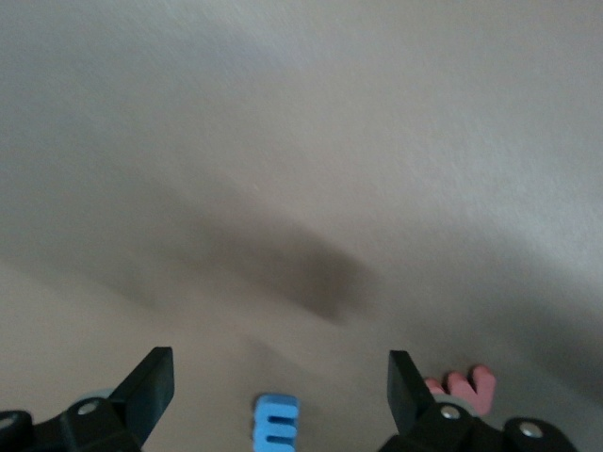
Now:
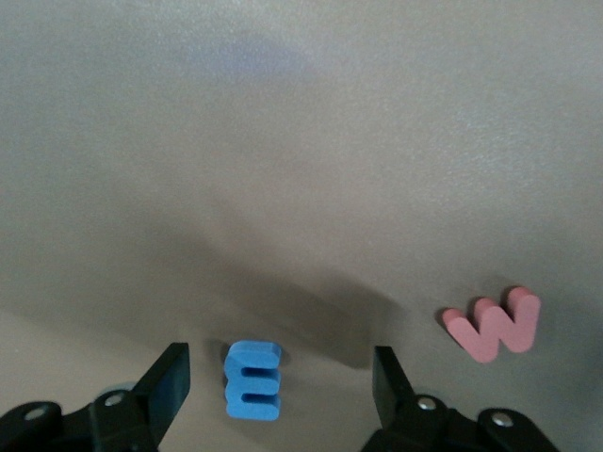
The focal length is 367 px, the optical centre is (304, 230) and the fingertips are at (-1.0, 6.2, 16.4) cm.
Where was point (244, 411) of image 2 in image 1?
[267, 449]
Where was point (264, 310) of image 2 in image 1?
[281, 368]
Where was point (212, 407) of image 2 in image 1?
[240, 443]
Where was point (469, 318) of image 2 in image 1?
[444, 387]
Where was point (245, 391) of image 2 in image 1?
[269, 433]
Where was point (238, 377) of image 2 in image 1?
[265, 422]
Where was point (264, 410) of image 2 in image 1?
[282, 448]
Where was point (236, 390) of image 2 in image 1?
[262, 432]
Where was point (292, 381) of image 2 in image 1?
[308, 428]
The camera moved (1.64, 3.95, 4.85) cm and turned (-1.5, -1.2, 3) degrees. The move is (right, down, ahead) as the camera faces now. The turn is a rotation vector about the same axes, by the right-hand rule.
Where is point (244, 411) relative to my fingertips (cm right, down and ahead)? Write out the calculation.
In image 1: (267, 449)
Lens distortion: small
Without the rotation = (267, 449) rotated by (1.5, 1.2, -3) degrees = (286, 437)
Disparity in x = 286 - 244 = 42 px
Pixels from centre = 286 - 304 = -18 px
Depth = (focal length · move right - pixels from centre · move ahead) / disparity = (367 · 1.64 - (-18) · 4.85) / 42 = (601.88 - (-87.3)) / 42 = 689.18 / 42 = 16.4 cm
Right of the camera = (x - centre x) · depth / focal length = (244 - 304) · 16.4 / 367 = -2.7 cm
Down from the camera = (y - centre y) · depth / focal length = (411 - 230) · 16.4 / 367 = 8.1 cm
From the fingertips = (right, down, depth) - fingertips = (-2.7, 8.1, 16.4) - (-1.0, 6.2, 16.4) = (-1.7, 1.9, 0.0) cm
Would the fingertips close on that exact spot? no
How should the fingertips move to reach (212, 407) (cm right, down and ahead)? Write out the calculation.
In image 1: (240, 443)
Lens distortion: small
Without the rotation = (240, 443) rotated by (1.5, 1.2, -3) degrees = (260, 433)
Disparity in x = 260 - 212 = 48 px
Pixels from centre = 260 - 304 = -44 px
Depth = (focal length · move right - pixels from centre · move ahead) / disparity = (367 · 1.64 - (-44) · 4.85) / 48 = (601.88 - (-213.4)) / 48 = 815.28 / 48 = 17.0 cm
Right of the camera = (x - centre x) · depth / focal length = (212 - 304) · 17.0 / 367 = -4.3 cm
Down from the camera = (y - centre y) · depth / focal length = (407 - 230) · 17.0 / 367 = 8.2 cm
From the fingertips = (right, down, depth) - fingertips = (-4.3, 8.2, 17.0) - (-1.0, 6.2, 16.4) = (-3.3, 2.0, 0.6) cm
Would the fingertips close on that exact spot? no
